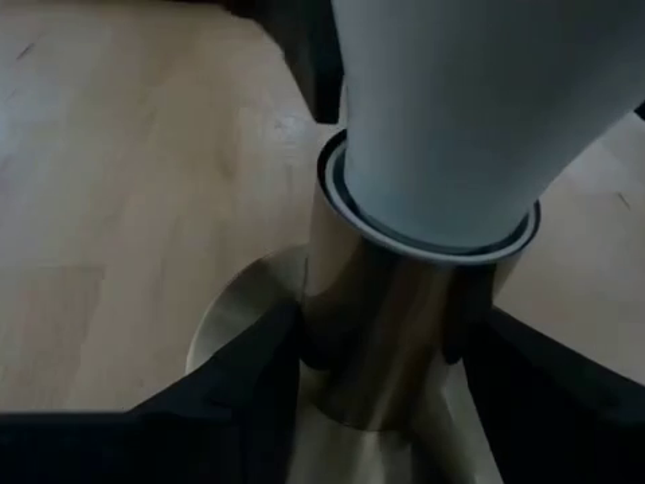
Can you estimate how far the light wooden table at (71, 202) is from the white lightbulb at (485, 121)? Answer in mm. Digits only.
167
Can you estimate how far the brass-coloured metal post at (386, 335) is from the spot at pixel (630, 346)? Answer in mm. Digits only.
114
Can you estimate how far the spot at pixel (179, 399) is from the spot at pixel (218, 355)? Answer in mm. Digits only.
16
Can you estimate how far the spot at pixel (441, 207) is from the spot at pixel (473, 451)? Answer in mm. Digits only.
71
